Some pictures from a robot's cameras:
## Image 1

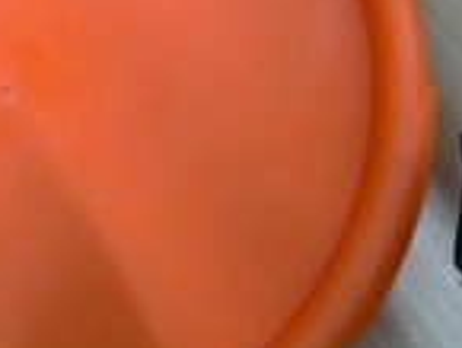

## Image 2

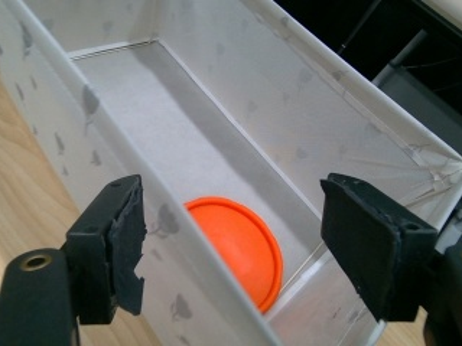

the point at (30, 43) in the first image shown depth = 11.7 centimeters.
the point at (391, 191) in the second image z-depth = 37.9 centimeters.
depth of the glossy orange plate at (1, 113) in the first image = 11.3 centimeters.
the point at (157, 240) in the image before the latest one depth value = 10.3 centimeters.
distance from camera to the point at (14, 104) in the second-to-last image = 11.3 centimeters.
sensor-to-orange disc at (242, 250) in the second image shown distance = 38.4 centimeters.
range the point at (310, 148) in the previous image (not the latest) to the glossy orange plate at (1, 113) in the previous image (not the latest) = 5.1 centimeters.
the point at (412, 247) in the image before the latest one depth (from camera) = 12.8 centimeters.
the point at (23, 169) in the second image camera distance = 34.6 centimeters.
